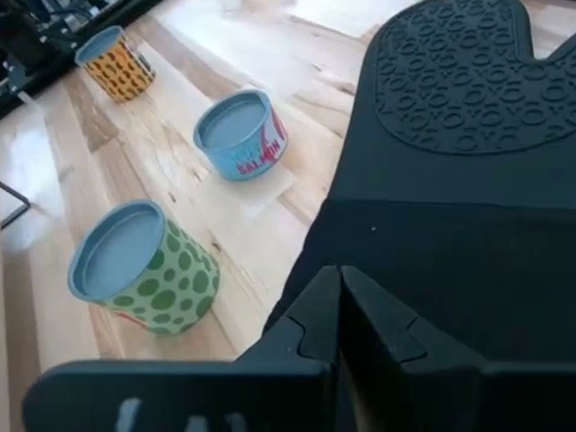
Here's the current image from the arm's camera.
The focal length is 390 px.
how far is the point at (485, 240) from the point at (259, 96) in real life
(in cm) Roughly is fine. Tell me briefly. 19 cm
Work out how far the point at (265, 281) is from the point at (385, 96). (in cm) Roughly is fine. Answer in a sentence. I'd say 15 cm.
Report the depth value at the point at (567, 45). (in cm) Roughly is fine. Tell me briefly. Looks like 23 cm.
